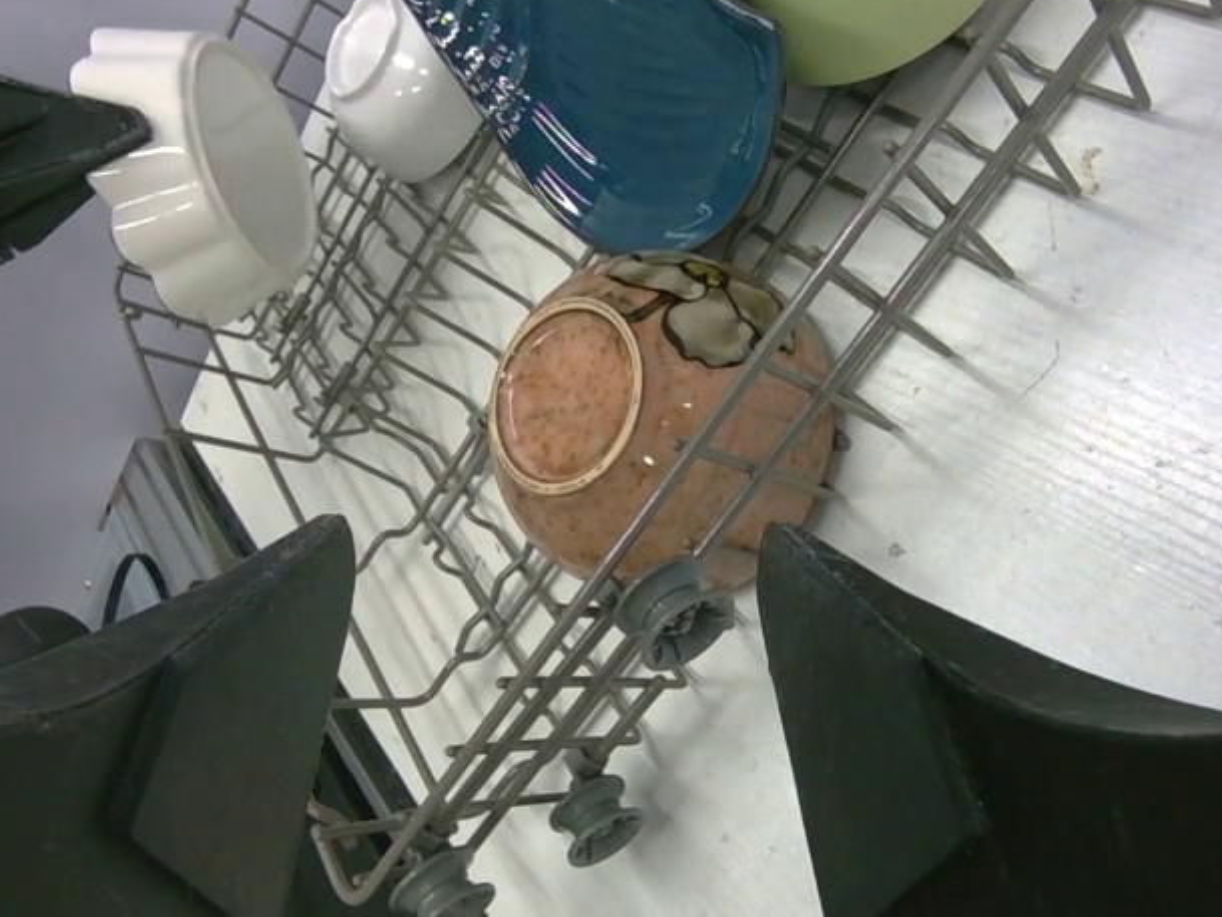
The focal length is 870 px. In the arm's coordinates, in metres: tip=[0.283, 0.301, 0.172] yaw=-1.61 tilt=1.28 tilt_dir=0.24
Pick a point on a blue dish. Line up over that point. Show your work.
Blue dish: at (611, 55)
Going straight down, the gripper lands at: (927, 612)
Error right in the picture ≈ -0.063 m
Error up in the picture ≈ 0.198 m
Picture right, in the arm's axes = (cos(yaw), sin(yaw)) = (cos(-1.61), sin(-1.61)) = (-0.039, -0.999)
Picture up, in the arm's axes = (-sin(yaw), cos(yaw)) = (0.999, -0.039)
Move = error right × picture right + error up × picture up = -0.063 × (-0.039, -0.999) + 0.198 × (0.999, -0.039) = (0.200, 0.055) m
Target = tip + move = (0.283, 0.301) + (0.200, 0.055) = (0.483, 0.356) m
Length of the move = √(0.200² + 0.055²) = 0.207 m
Lined up to begin with (within 0.02 m)? 0.207 ≥ 0.02, so no
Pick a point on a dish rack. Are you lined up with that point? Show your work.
Dish rack: at (350, 370)
Going straight down, the gripper lands at: (927, 612)
Error right in the picture ≈ -0.310 m
Error up in the picture ≈ 0.158 m
Picture right, in the arm's axes = (cos(yaw), sin(yaw)) = (cos(-1.61), sin(-1.61)) = (-0.039, -0.999)
Picture up, in the arm's axes = (-sin(yaw), cos(yaw)) = (0.999, -0.039)
Move = error right × picture right + error up × picture up = -0.310 × (-0.039, -0.999) + 0.158 × (0.999, -0.039) = (0.170, 0.304) m
Target = tip + move = (0.283, 0.301) + (0.170, 0.304) = (0.453, 0.605) m
Length of the move = √(0.170² + 0.304²) = 0.348 m
Lined up (within 0.02 m)? 0.348 ≥ 0.02, so no
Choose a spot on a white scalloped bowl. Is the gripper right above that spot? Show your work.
White scalloped bowl: at (207, 193)
Going straight down, the gripper lands at: (927, 612)
Error right in the picture ≈ -0.222 m
Error up in the picture ≈ 0.175 m
Picture right, in the arm's axes = (cos(yaw), sin(yaw)) = (cos(-1.61), sin(-1.61)) = (-0.039, -0.999)
Picture up, in the arm's axes = (-sin(yaw), cos(yaw)) = (0.999, -0.039)
Move = error right × picture right + error up × picture up = -0.222 × (-0.039, -0.999) + 0.175 × (0.999, -0.039) = (0.183, 0.215) m
Target = tip + move = (0.283, 0.301) + (0.183, 0.215) = (0.466, 0.516) m
Length of the move = √(0.183² + 0.215²) = 0.282 m
Lined up (within 0.02 m)? 0.282 ≥ 0.02, so no
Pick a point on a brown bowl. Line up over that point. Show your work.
Brown bowl: at (633, 344)
Going straight down, the gripper lands at: (927, 612)
Error right in the picture ≈ -0.052 m
Error up in the picture ≈ 0.080 m
Picture right, in the arm's axes = (cos(yaw), sin(yaw)) = (cos(-1.61), sin(-1.61)) = (-0.039, -0.999)
Picture up, in the arm's axes = (-sin(yaw), cos(yaw)) = (0.999, -0.039)
Move = error right × picture right + error up × picture up = -0.052 × (-0.039, -0.999) + 0.080 × (0.999, -0.039) = (0.082, 0.049) m
Target = tip + move = (0.283, 0.301) + (0.082, 0.049) = (0.365, 0.350) m
Length of the move = √(0.082² + 0.049²) = 0.096 m
Lined up to begin with (within 0.02 m)? 0.096 ≥ 0.02, so no
